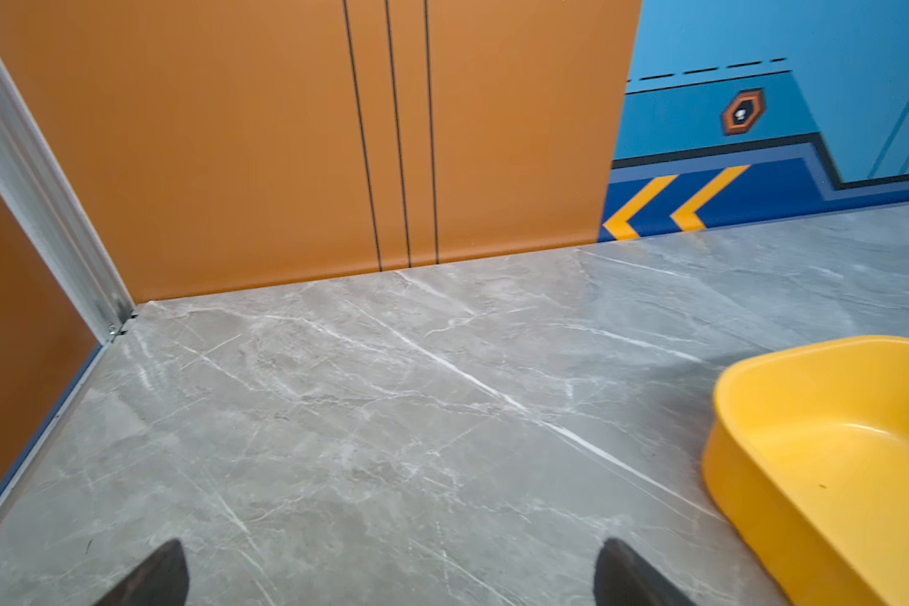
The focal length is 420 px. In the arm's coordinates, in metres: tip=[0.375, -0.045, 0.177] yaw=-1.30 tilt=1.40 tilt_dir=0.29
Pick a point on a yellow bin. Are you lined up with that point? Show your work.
Yellow bin: at (857, 465)
Where the gripper would land if it went straight down: below the picture
Offset right in the picture ~ 0.286 m
Offset up in the picture ~ 0.119 m
Picture right, in the arm's axes = (cos(yaw), sin(yaw)) = (cos(-1.30), sin(-1.30)) = (0.267, -0.964)
Picture up, in the arm's axes = (-sin(yaw), cos(yaw)) = (0.964, 0.267)
Move = offset right * picture right + offset up * picture up = 0.286 * (0.267, -0.964) + 0.119 * (0.964, 0.267) = (0.191, -0.244) m
New position = tip + move = (0.375, -0.045) + (0.191, -0.244) = (0.566, -0.289) m
Length of the move = sqrt(0.191**2 + (-0.244)**2) = 0.310 m
Lined up (within 0.02 m)? 0.310 >= 0.02, so no
